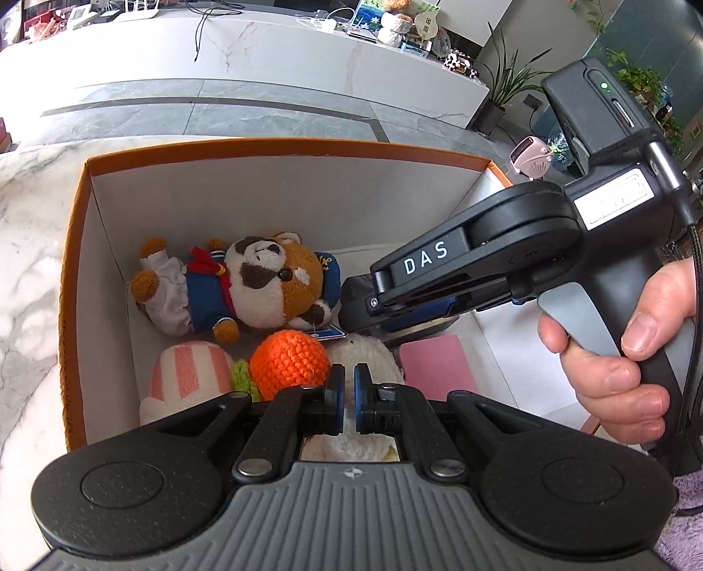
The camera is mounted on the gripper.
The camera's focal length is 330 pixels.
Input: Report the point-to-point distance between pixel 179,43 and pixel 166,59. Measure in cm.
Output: 9.3
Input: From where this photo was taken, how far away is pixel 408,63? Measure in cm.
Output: 124.2
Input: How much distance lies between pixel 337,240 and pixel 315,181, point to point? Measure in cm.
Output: 7.1
